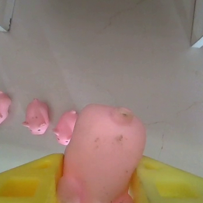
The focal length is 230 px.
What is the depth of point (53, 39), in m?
0.343
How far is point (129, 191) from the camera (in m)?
0.086
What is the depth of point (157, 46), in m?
0.325
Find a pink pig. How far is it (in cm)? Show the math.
Position in the image: (101, 160)
Edges: (63, 159), (136, 167)
Apparent size = √((136 - 63)² + (167 - 159)²) = 73 px
True size ≈ 2.6 cm
Depth = focal length · true size / apparent size = 230 · 2.6 / 73 = 8.2 cm
